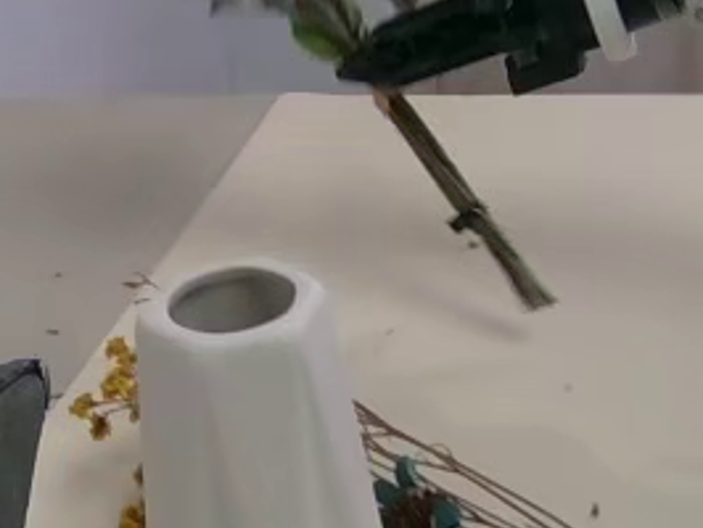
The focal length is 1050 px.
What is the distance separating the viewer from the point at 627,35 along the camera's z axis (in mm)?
414

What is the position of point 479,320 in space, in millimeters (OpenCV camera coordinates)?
(57, 26, 474)

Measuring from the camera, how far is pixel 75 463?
0.398 m

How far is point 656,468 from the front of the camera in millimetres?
374

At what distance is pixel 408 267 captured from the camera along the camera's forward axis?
0.524 meters

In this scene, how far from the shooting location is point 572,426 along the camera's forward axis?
0.401 metres

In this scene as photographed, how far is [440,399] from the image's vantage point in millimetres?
421

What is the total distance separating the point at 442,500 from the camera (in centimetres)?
32.1

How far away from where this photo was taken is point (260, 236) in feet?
1.881

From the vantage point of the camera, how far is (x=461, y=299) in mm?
492
